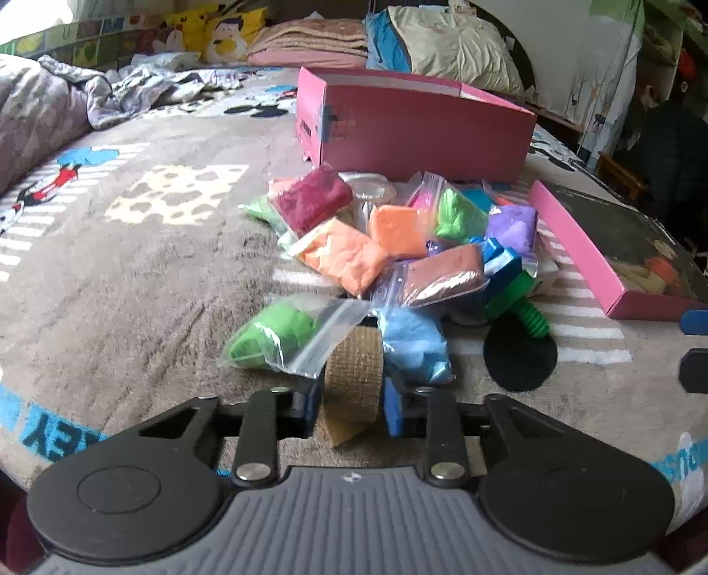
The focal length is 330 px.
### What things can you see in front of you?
I can see colourful packets in clear plastic bags, a pink box and its lid, a textured brown block, a patterned blanket, pillows and folded bedding.

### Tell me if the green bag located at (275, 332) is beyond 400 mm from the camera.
no

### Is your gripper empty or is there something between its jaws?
There is a textured brown block between the jaws.

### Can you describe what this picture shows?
A black gripper reaches over a bed with a grey patterned blanket, where a brown block sits between its jaws in front of a pile of colourful bagged packets and a pink box, with pillows and bedding behind.

